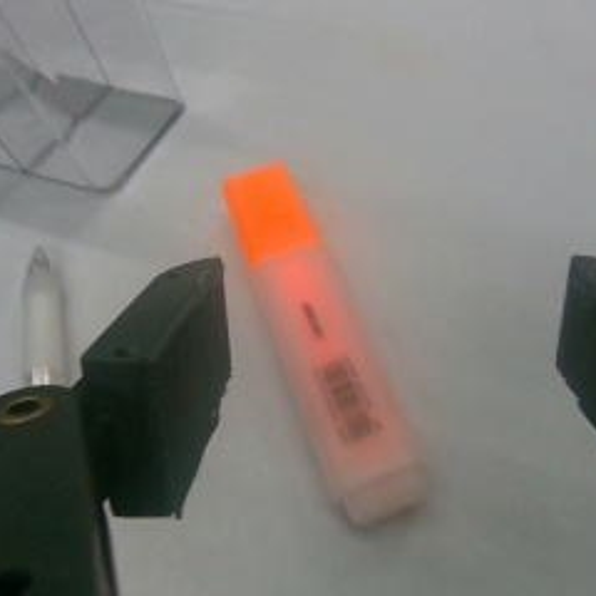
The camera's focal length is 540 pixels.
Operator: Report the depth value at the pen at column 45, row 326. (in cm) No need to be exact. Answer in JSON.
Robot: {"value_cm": 17}
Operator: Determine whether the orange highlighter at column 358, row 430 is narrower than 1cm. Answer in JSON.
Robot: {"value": false}
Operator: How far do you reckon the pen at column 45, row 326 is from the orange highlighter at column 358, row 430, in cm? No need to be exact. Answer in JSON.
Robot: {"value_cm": 11}
